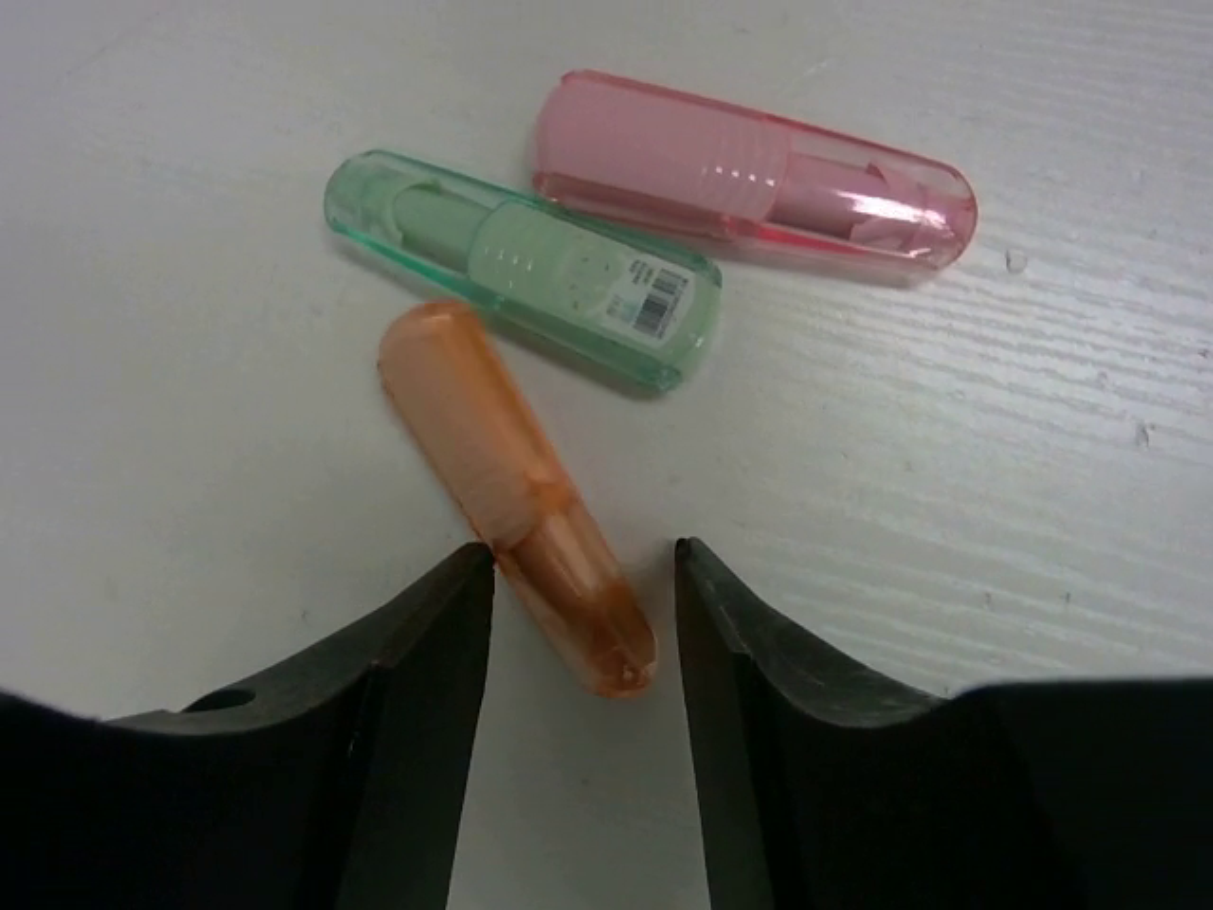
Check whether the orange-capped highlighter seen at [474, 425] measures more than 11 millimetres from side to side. Yes.
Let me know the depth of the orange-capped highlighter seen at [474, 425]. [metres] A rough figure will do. That's 0.15 metres.
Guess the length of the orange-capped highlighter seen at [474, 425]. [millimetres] Around 87 millimetres long.
